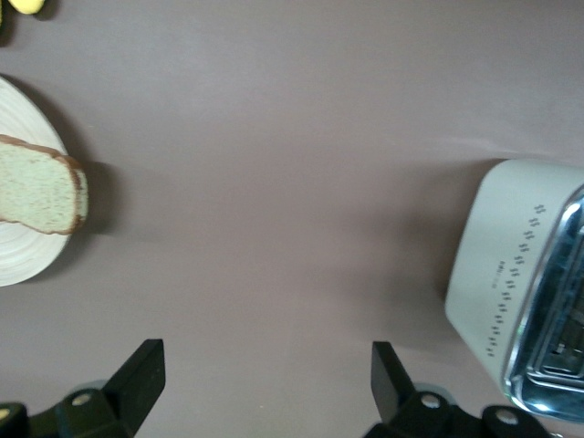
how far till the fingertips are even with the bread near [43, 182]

292 mm.

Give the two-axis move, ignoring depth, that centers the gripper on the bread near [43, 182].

304 mm left, 74 mm up.

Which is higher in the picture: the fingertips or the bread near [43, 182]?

The bread near [43, 182].

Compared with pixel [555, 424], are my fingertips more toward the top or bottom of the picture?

Top.

